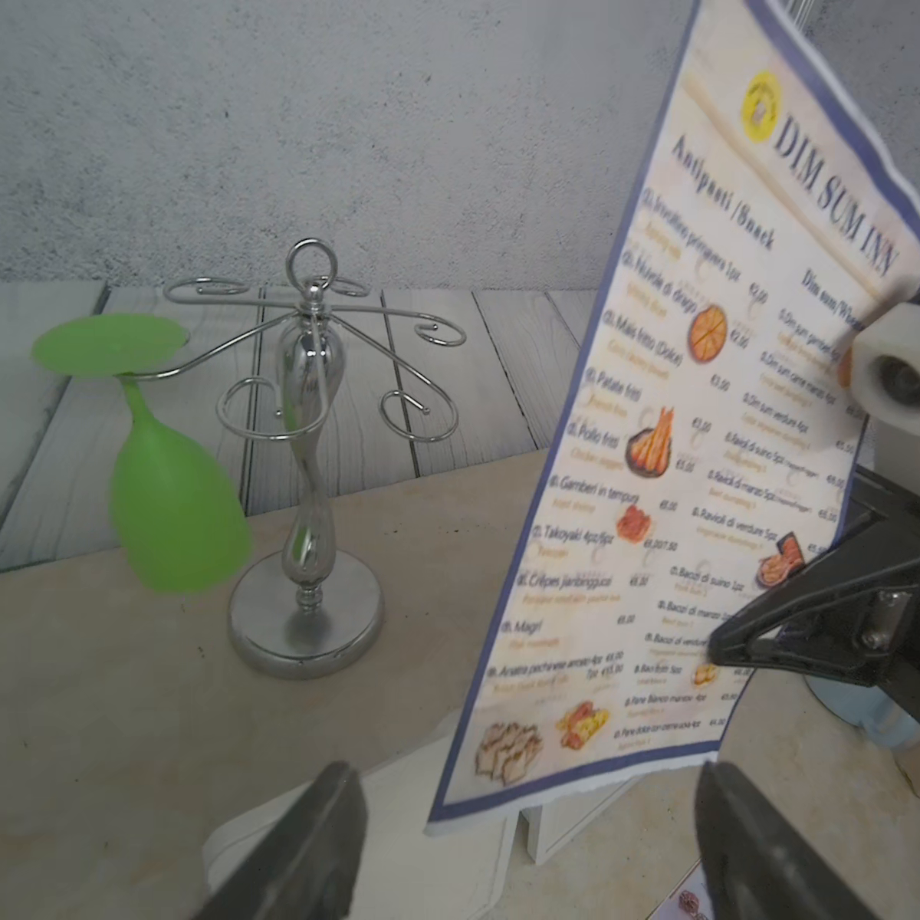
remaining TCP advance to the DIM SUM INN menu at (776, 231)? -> Roughly 8.8 centimetres.
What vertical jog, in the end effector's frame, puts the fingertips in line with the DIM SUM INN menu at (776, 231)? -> Up by 8.3 centimetres.
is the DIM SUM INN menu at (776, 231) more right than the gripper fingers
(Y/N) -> Y.
